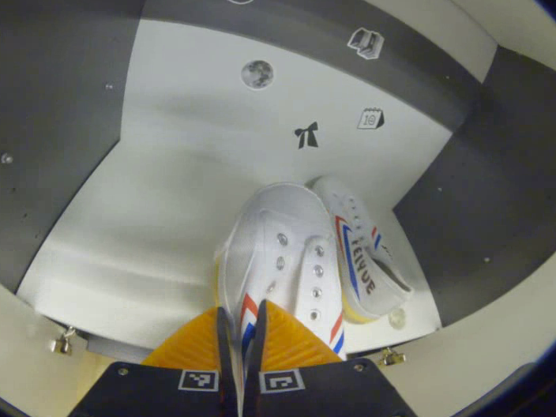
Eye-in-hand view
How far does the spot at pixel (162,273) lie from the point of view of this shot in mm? About 180 mm
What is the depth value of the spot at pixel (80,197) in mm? About 189 mm
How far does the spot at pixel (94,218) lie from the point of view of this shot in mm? About 181 mm
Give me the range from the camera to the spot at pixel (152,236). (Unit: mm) About 198 mm
